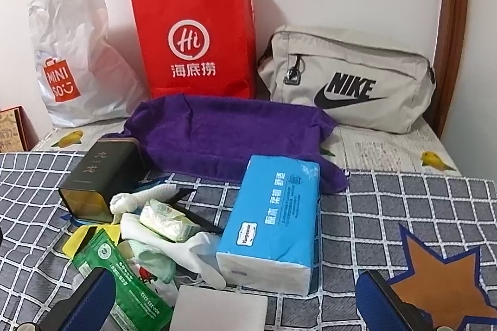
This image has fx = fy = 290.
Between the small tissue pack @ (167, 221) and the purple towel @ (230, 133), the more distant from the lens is the purple towel.
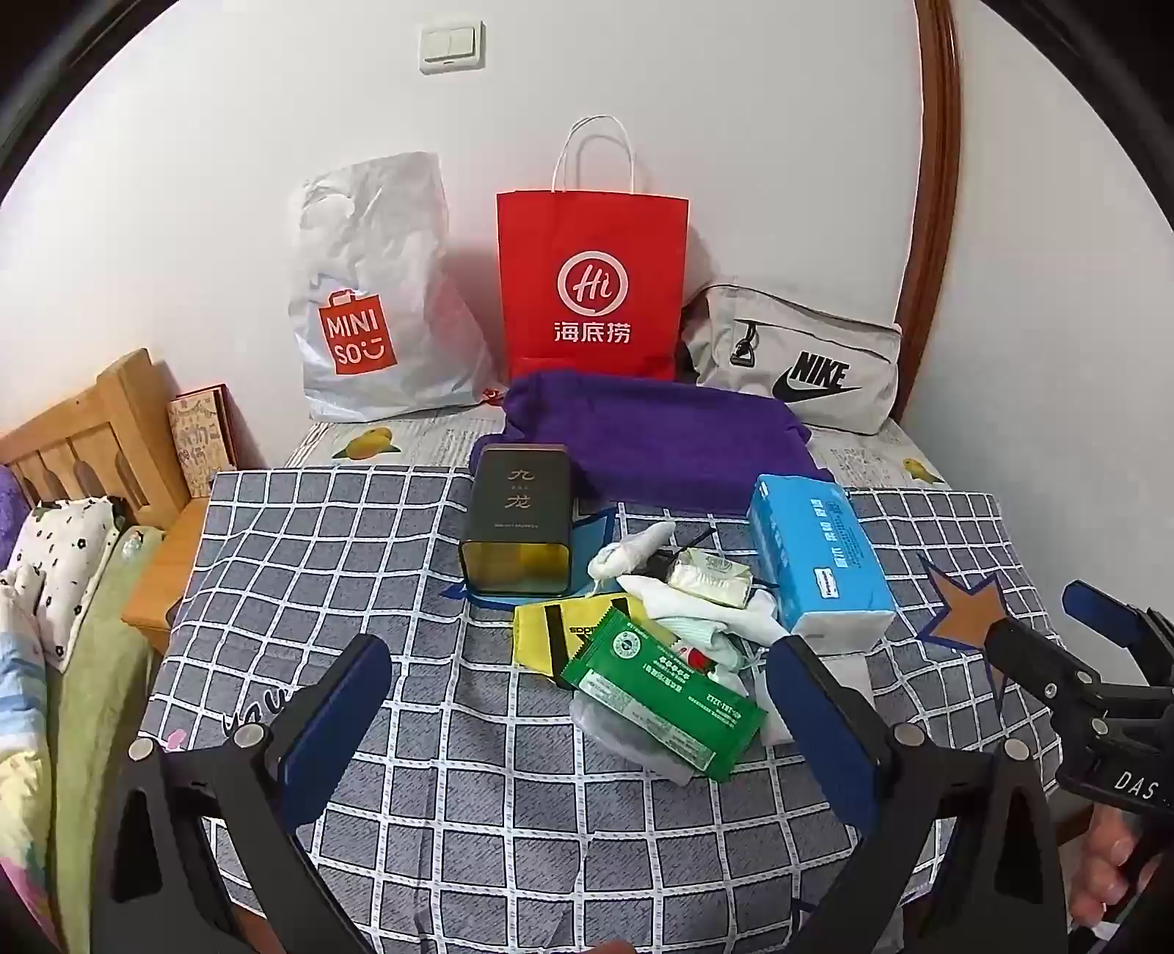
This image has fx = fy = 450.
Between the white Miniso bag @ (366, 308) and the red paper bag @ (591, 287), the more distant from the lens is the red paper bag.
